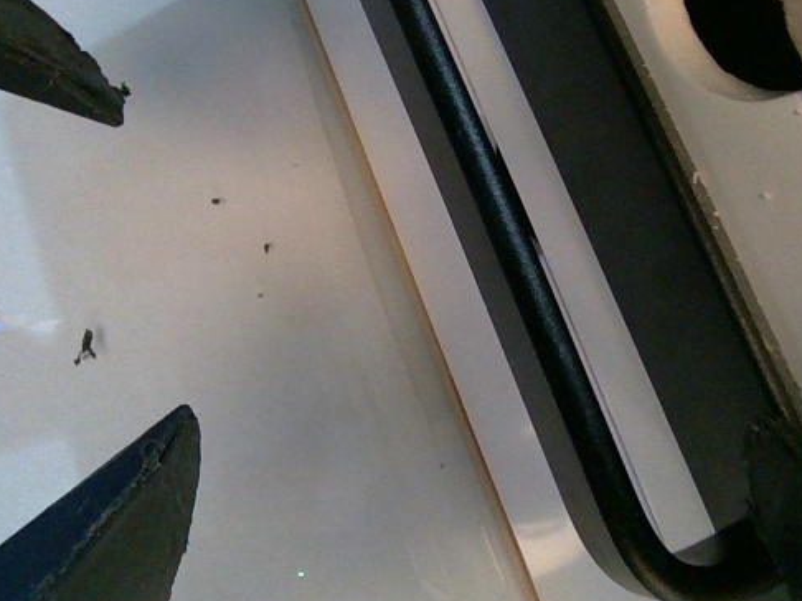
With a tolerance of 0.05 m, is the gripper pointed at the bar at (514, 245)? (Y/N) Y
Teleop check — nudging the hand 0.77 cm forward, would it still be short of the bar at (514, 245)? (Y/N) Y
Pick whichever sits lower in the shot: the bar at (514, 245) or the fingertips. the fingertips
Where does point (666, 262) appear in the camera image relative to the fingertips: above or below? above
